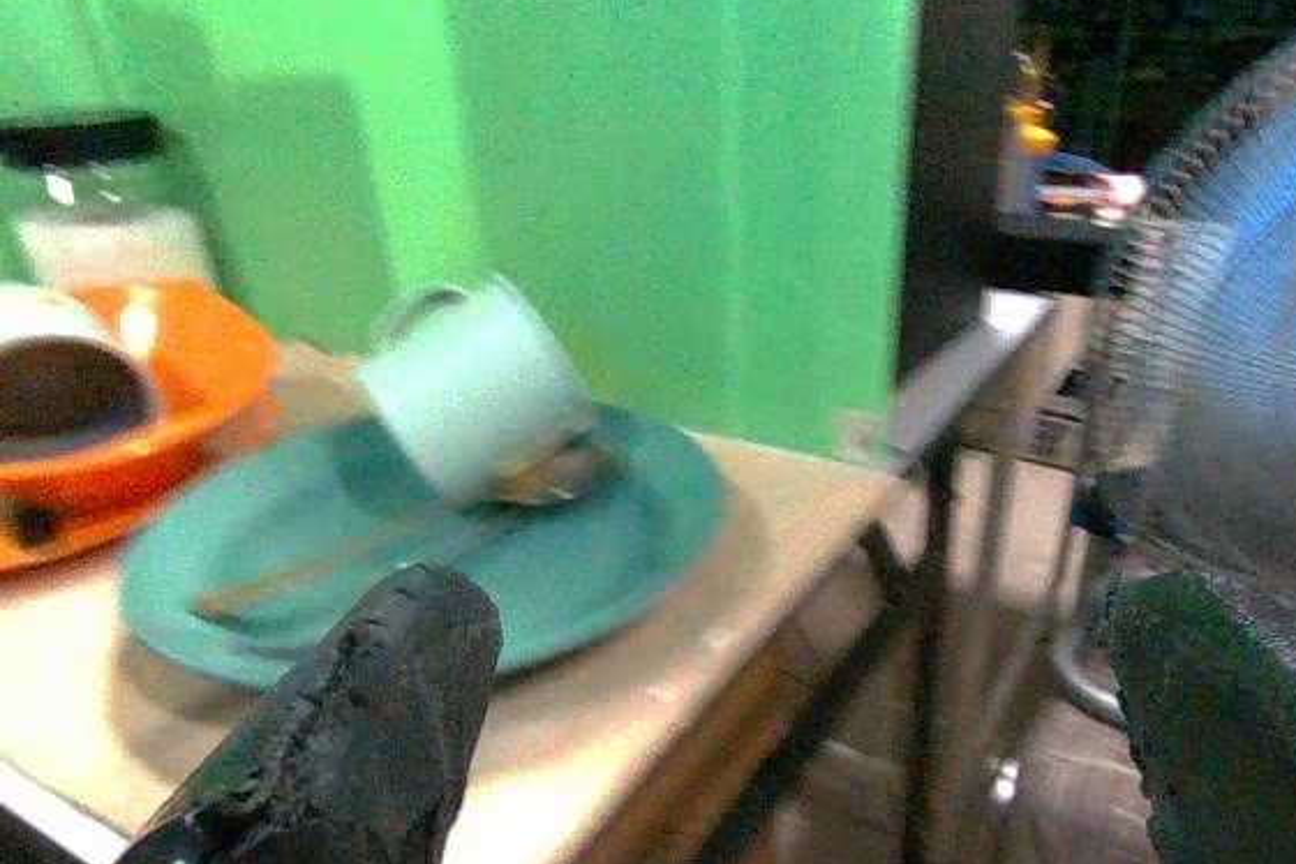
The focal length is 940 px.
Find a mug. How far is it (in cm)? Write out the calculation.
Position in the image: (470, 380)
Opposite edges: (391, 436), (548, 331)
Size in the image = sqrt((548 - 391)^2 + (436 - 331)^2) = 189 px
Real size: about 7.5 cm
Distance from the camera = focal length * real size / size in the image = 940 * 7.5 / 189 = 37.3 cm
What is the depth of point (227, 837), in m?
0.06
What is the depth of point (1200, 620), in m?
0.08
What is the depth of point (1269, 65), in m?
0.55
